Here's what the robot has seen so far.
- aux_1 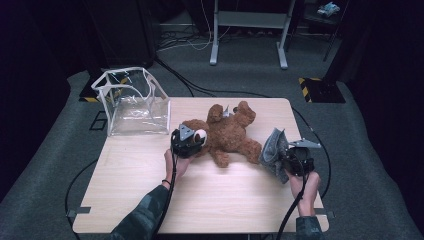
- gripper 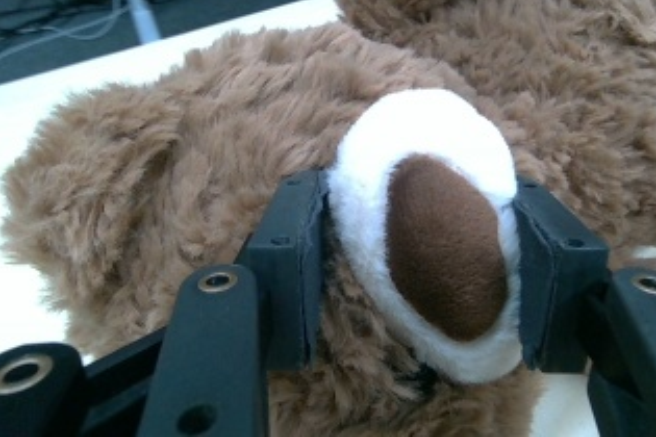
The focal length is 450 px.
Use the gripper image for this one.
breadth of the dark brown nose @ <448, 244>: 0.8 inches
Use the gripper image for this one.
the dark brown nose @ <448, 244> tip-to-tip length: 1.3 inches
